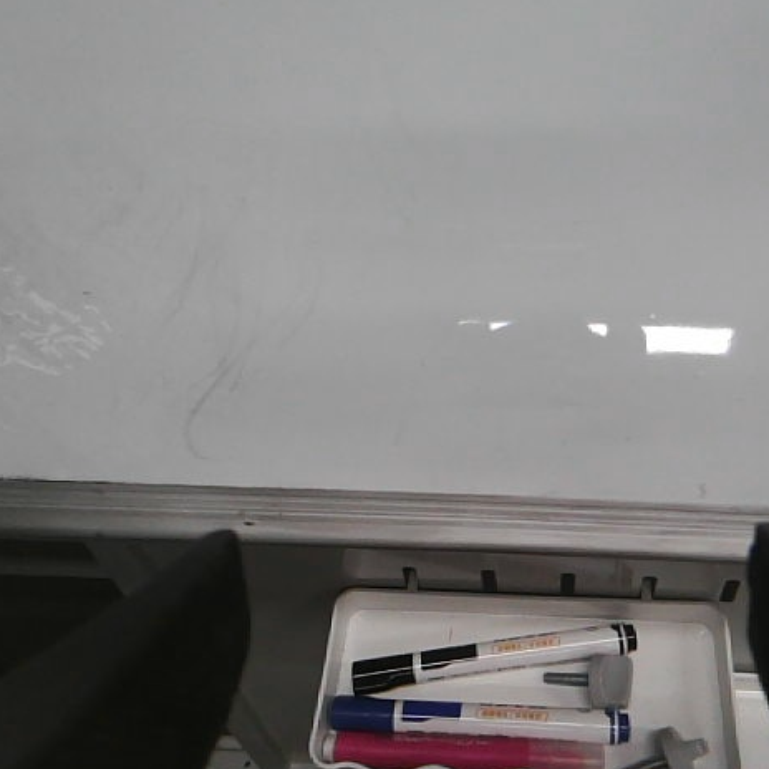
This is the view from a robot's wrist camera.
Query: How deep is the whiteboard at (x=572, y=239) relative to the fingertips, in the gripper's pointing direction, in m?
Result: 0.171
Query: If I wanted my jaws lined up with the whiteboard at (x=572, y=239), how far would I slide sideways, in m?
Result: 0.026 to the right
